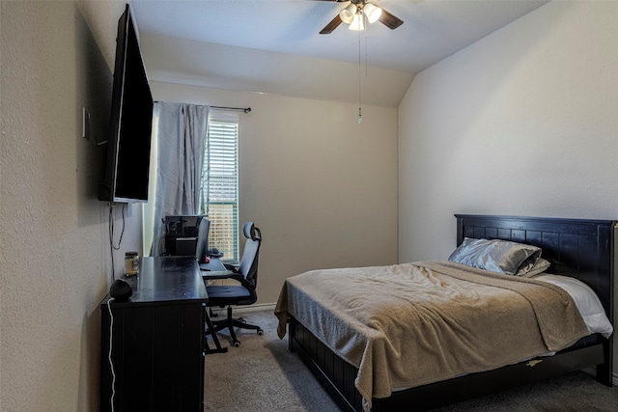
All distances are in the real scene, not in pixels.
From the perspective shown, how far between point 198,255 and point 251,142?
157 cm

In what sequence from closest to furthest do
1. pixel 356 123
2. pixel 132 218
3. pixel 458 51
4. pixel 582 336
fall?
pixel 582 336 → pixel 132 218 → pixel 458 51 → pixel 356 123

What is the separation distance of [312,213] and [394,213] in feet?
4.04

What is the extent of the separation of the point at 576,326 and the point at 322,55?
3.42 m

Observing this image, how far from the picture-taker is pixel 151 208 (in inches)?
150

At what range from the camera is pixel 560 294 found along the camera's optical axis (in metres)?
2.32

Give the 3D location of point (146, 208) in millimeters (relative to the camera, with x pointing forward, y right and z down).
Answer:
(3775, -1763, 31)

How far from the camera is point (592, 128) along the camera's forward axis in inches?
103

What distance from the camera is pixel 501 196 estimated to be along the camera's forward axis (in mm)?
3355

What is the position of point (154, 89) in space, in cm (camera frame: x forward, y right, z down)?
(385, -170, -129)

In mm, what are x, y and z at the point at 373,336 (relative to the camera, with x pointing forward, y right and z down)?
(1747, 322, 654)

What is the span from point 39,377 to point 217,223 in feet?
10.6

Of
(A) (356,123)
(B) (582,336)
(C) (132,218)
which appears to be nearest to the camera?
(B) (582,336)

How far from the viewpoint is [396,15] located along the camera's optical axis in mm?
3090

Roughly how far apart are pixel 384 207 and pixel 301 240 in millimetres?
1295

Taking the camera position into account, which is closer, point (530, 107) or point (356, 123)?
point (530, 107)

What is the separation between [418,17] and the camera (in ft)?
10.2

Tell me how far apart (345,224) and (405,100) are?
1869 mm

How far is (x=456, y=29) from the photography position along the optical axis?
11.0 ft

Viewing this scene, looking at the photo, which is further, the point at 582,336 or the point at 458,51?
the point at 458,51

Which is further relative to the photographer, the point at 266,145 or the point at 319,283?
the point at 266,145

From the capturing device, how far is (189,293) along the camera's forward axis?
1572 millimetres

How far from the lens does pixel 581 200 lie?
2.68 metres
